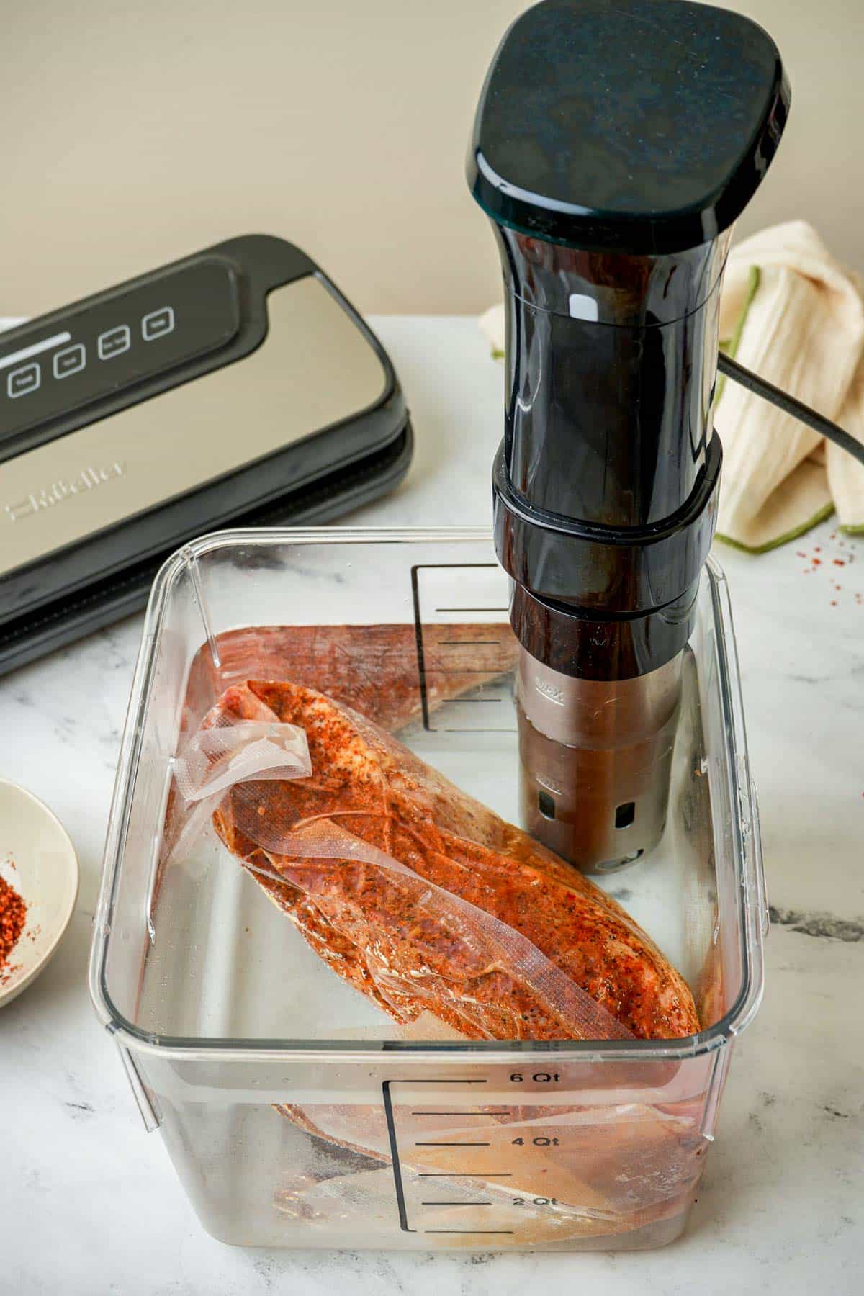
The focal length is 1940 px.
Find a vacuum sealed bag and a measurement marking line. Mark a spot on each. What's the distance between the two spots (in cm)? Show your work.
Vacuum sealed bag: pixel (420, 880), depth ≈ 71.4 cm
Measurement marking line: pixel (395, 1159), depth ≈ 67.5 cm
Difference across the image ≈ 9.2 cm
Depth difference = 71.4 - 67.5 = 3.9 cm
Total distance = √(difference across the image² + depth difference²) = √(9.2² + 3.9²) = 10.0 cm
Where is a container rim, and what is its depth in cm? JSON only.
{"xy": [421, 1050], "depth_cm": 61.8}
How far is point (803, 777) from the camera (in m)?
0.860
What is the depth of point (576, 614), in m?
0.673
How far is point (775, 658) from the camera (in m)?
0.915
